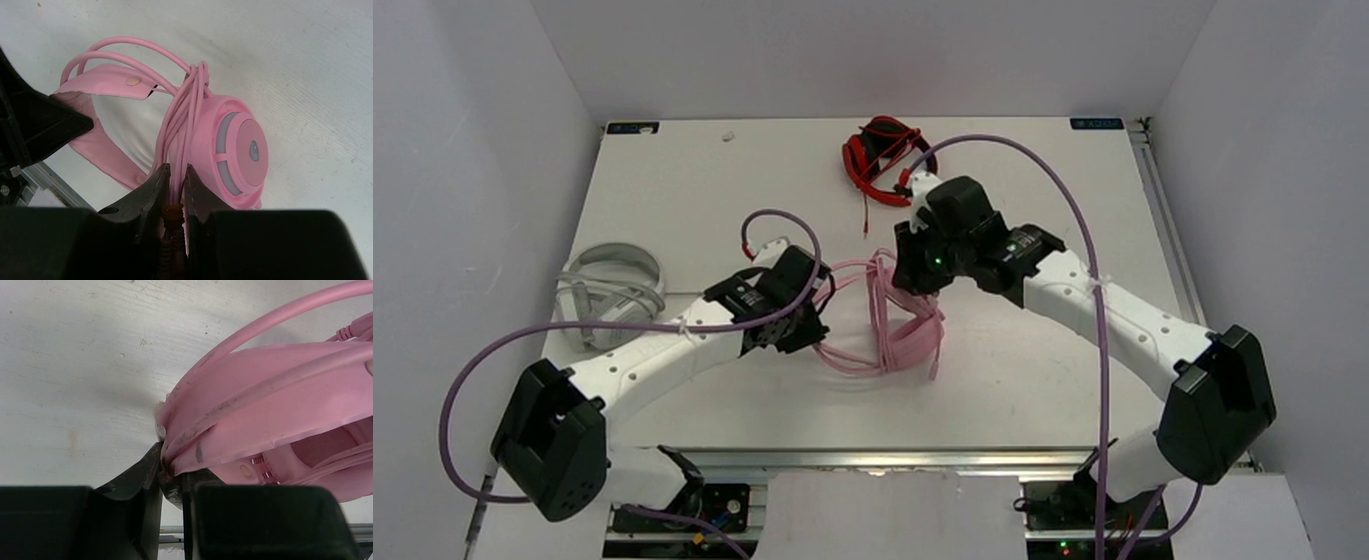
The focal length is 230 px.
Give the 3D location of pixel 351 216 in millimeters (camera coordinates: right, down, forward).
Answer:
(193, 85, 265)

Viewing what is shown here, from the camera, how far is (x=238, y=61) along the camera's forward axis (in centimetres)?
28.3

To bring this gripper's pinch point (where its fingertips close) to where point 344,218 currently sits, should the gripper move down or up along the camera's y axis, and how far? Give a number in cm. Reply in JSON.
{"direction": "down", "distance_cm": 7.2}

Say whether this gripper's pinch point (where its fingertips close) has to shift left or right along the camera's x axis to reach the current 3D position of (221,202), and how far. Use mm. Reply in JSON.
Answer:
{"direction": "right", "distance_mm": 19}

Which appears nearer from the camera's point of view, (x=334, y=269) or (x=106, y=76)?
(x=334, y=269)

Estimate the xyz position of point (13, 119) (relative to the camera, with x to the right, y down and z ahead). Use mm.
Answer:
(-132, -18, 172)

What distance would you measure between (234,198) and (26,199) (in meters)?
0.406

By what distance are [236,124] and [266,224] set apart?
0.152 m

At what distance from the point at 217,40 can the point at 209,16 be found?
0.107ft

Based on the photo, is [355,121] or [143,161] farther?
[143,161]

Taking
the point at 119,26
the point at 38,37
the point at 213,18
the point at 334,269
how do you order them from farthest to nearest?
1. the point at 38,37
2. the point at 119,26
3. the point at 213,18
4. the point at 334,269

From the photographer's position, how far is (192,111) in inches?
6.08

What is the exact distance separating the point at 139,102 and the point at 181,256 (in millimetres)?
261

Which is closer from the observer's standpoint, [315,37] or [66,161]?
[315,37]

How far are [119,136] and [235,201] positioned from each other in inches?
8.81

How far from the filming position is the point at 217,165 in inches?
6.28

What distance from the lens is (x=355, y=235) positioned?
0.265 metres

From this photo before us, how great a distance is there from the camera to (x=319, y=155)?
268 mm

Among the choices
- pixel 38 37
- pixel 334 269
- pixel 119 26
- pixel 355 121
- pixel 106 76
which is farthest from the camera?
pixel 38 37

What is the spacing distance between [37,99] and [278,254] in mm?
222

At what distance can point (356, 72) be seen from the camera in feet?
0.818

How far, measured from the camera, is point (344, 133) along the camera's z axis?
0.848ft

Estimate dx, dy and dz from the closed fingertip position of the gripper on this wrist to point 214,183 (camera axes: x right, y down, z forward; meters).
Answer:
(0.025, 0.011, 0.006)

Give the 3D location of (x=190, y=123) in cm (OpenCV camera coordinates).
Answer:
(0.2, -1.3, 15.2)

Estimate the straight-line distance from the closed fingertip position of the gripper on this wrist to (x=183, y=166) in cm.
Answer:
0.8

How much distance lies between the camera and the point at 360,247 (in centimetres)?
26.5

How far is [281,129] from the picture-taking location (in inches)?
10.90
